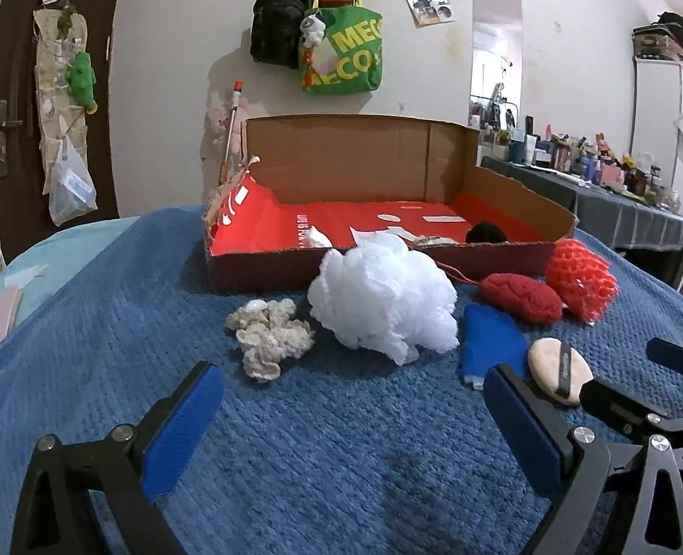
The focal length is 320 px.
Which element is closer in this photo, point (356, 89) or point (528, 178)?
point (528, 178)

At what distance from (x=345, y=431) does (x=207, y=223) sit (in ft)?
0.564

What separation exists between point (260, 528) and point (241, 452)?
0.039 meters

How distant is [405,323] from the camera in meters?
0.160

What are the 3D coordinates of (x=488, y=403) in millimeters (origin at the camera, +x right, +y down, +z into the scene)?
(53, 46, 100)

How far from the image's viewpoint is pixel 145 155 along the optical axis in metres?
1.205

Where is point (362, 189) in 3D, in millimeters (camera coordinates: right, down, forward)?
(32, -136, 475)

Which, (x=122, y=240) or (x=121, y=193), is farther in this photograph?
(x=121, y=193)

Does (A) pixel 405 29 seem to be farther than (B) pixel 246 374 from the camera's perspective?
Yes

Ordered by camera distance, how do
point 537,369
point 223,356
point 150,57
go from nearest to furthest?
point 537,369 < point 223,356 < point 150,57

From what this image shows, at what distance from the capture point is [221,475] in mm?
112

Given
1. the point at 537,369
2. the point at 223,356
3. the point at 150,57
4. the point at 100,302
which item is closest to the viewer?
the point at 537,369

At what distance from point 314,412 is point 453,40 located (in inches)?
60.94

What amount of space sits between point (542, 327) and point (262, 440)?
0.215 meters

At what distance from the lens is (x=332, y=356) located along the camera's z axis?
189mm

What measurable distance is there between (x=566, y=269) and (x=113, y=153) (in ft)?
5.663

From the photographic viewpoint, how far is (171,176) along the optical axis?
4.164ft

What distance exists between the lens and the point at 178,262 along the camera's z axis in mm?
291

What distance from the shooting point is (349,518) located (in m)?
0.099

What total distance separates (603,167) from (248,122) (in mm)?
1627

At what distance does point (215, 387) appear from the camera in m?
0.103

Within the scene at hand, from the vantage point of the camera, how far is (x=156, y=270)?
10.74 inches

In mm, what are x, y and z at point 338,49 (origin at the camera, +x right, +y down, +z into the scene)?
(-16, -841, 950)
